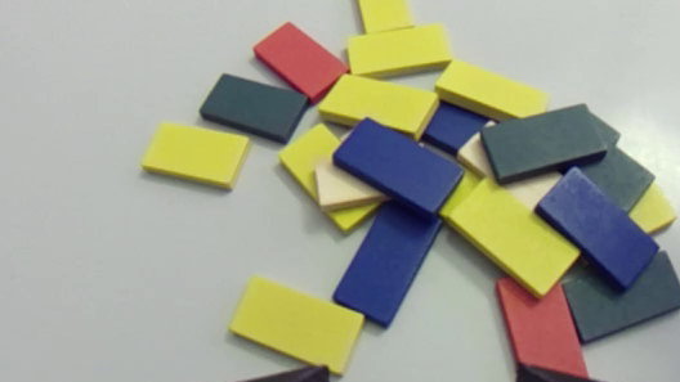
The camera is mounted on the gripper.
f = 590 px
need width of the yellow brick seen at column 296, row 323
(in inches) 0.8in
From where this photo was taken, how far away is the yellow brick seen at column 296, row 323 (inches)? 7.5in
